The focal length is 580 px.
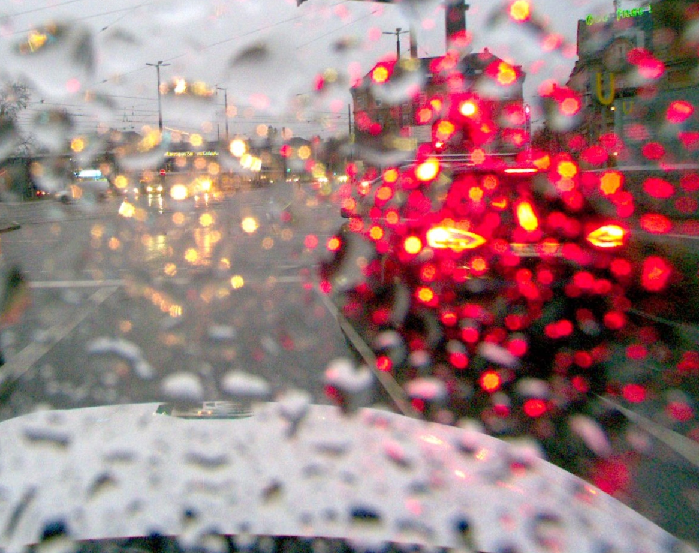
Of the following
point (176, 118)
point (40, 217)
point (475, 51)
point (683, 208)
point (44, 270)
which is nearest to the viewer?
point (44, 270)

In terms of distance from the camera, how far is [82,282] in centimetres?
840

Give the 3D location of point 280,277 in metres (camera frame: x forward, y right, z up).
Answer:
(9.49, -1.14, -0.02)

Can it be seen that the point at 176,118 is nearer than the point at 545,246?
No

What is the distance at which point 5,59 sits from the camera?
10961 mm

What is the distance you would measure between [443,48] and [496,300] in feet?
30.8

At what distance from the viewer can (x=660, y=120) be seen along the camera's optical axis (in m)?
26.2

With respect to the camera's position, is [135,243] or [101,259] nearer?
[101,259]

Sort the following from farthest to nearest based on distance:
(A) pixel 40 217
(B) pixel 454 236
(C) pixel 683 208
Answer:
1. (A) pixel 40 217
2. (C) pixel 683 208
3. (B) pixel 454 236

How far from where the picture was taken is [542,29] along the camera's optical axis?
42.4 ft

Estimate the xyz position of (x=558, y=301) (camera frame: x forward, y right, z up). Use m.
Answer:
(5.56, 1.63, -0.16)

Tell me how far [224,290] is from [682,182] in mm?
14430

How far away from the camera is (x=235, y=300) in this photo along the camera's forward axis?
24.9 ft

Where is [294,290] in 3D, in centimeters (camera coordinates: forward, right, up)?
(843, -83, -20)

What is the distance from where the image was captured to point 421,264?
18.1 feet

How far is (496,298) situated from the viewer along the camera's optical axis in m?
5.48

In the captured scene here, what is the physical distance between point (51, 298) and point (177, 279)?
2162mm

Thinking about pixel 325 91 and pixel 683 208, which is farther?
pixel 683 208

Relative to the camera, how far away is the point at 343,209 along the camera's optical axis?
822 centimetres

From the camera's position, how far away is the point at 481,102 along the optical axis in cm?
1356

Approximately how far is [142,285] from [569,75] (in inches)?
387

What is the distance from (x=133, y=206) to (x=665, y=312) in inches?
2184

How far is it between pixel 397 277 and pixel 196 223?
55.6 meters
